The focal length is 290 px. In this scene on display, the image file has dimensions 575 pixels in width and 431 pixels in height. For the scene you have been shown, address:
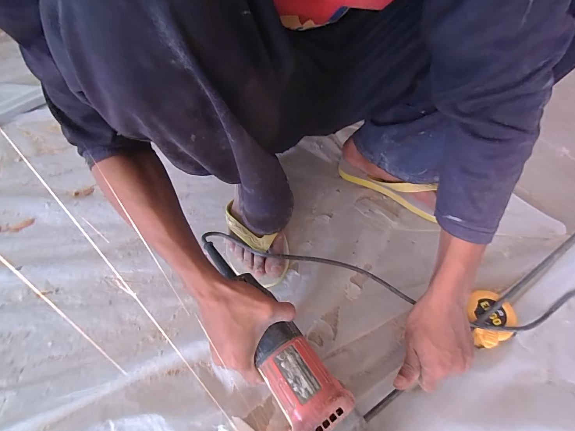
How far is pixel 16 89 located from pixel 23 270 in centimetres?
47.5

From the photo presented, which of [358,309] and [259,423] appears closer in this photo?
[259,423]

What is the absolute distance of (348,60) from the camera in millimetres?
359

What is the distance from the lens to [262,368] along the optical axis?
0.305m

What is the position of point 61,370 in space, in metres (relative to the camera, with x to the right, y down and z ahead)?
(-0.306, 0.211, 0.397)

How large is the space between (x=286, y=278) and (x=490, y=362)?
29.6cm

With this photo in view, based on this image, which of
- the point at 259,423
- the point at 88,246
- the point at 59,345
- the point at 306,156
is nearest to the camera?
the point at 259,423

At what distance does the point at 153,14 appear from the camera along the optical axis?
13.4 cm

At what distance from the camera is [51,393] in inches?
14.86

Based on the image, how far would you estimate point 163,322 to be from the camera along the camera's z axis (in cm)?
41.9

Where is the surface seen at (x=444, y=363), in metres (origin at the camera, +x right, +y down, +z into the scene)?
(0.175, 0.166, 0.326)

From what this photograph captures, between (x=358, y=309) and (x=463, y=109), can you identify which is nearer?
(x=463, y=109)

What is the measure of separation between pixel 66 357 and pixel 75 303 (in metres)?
0.075

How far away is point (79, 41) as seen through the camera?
0.144 metres

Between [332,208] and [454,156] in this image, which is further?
[332,208]

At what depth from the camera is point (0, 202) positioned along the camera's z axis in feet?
1.798

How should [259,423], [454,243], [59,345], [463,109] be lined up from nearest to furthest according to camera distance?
[463,109]
[454,243]
[259,423]
[59,345]

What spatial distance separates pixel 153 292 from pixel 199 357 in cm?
12.5

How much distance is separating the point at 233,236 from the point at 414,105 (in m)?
0.317

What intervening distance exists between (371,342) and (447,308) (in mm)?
127

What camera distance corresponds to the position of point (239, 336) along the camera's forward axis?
0.297 metres

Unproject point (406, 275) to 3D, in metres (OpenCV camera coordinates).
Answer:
(0.186, 0.094, 0.458)

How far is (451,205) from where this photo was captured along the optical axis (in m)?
0.308
